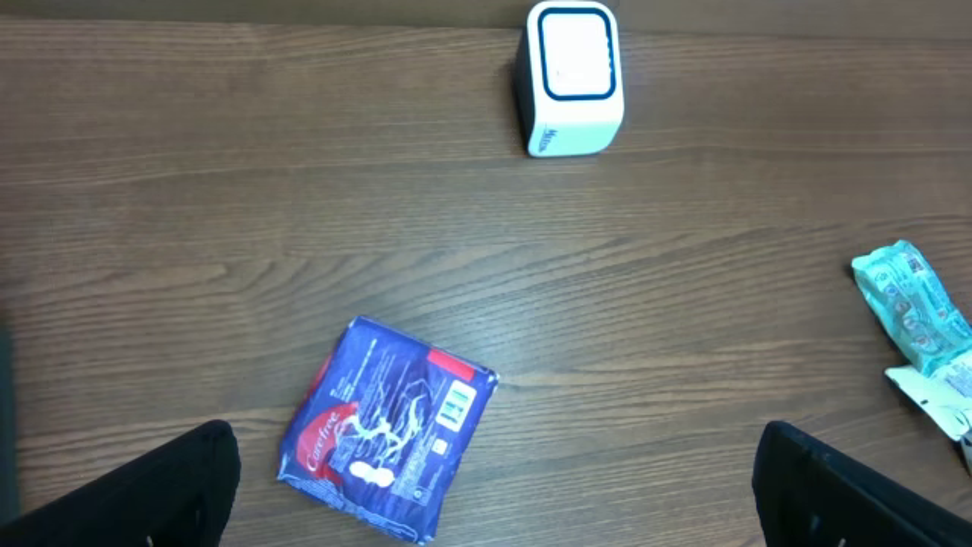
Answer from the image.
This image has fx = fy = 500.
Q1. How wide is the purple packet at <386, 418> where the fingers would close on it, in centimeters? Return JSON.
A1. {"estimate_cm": 11.6}

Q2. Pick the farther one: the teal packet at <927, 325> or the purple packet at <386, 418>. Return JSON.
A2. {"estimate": "teal packet"}

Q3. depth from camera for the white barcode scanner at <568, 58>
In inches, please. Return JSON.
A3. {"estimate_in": 17.7}

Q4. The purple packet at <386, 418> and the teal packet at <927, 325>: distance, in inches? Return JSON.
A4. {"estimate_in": 21.3}

